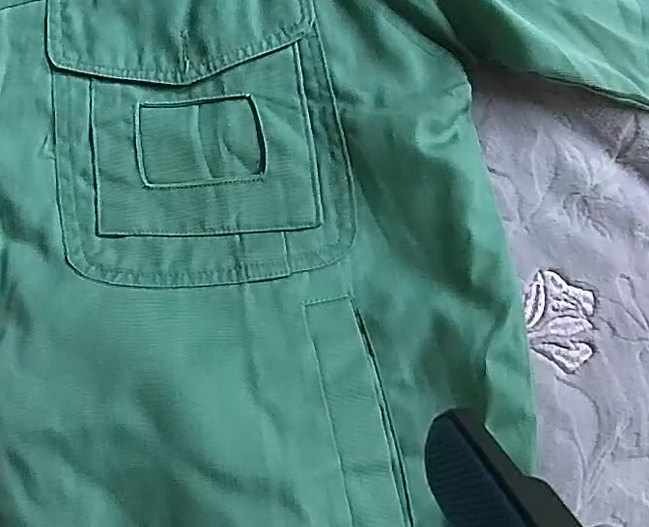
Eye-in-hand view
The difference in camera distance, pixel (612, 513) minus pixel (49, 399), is 4.4 centimetres.
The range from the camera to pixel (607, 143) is 28.7 centimetres.
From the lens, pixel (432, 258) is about 22.8 centimetres away.
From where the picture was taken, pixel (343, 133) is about 24.3 centimetres away.
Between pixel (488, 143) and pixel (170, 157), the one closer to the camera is pixel (170, 157).
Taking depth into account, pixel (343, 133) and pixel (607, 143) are 15.2 centimetres apart.
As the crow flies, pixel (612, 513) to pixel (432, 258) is 15.2 centimetres.
